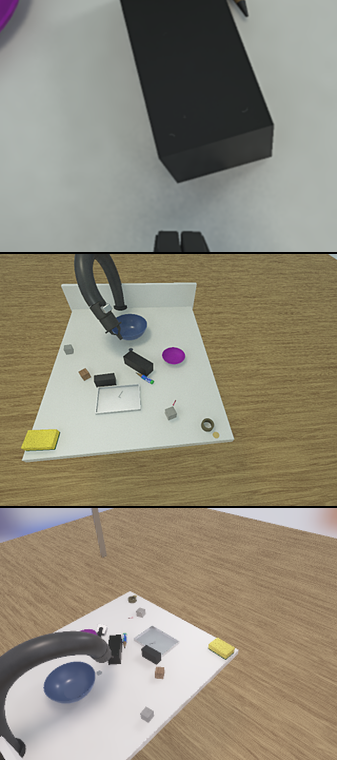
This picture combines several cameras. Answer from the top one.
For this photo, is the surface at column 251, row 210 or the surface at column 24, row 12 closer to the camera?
surface at column 251, row 210
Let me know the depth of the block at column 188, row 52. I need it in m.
0.22
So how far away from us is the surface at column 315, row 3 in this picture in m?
0.27
